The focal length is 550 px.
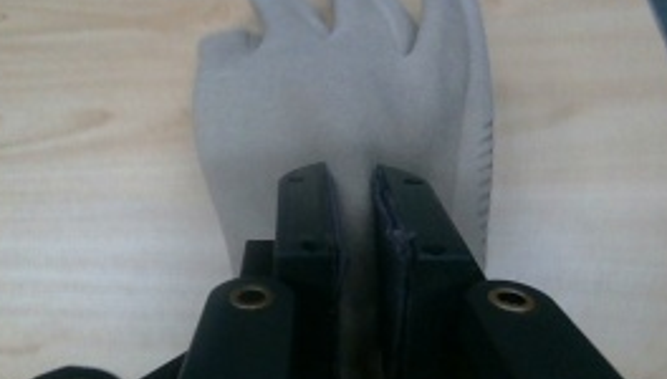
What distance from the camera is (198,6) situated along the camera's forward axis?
0.826ft

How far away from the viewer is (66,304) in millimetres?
177

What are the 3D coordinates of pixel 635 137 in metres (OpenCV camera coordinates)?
(0.110, -0.019, 0.208)

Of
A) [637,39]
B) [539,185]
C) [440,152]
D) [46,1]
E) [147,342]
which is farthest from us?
[46,1]

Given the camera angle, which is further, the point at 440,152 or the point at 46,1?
the point at 46,1

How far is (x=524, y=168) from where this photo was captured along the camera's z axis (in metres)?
0.202

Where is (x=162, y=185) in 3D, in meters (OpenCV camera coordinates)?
(-0.064, -0.001, 0.201)

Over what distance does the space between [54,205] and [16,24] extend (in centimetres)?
11.0

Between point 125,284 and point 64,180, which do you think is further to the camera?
point 64,180

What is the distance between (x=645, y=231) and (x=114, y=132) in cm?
19.6

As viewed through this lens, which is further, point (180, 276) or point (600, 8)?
point (600, 8)

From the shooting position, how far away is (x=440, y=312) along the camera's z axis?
76 millimetres

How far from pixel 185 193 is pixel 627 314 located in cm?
15.1

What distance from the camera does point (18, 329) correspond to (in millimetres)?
173

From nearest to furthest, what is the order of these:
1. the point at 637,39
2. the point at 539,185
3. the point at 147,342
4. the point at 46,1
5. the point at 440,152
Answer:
1. the point at 440,152
2. the point at 147,342
3. the point at 539,185
4. the point at 637,39
5. the point at 46,1

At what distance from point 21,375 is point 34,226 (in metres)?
0.054

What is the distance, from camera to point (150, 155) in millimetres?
208

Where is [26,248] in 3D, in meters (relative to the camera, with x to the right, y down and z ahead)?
(-0.109, 0.021, 0.188)

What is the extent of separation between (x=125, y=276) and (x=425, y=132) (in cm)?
11.2

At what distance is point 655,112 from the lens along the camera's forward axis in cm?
21.4

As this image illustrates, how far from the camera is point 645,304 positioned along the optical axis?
0.175m

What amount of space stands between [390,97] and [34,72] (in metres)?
0.172

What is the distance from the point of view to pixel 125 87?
8.92 inches
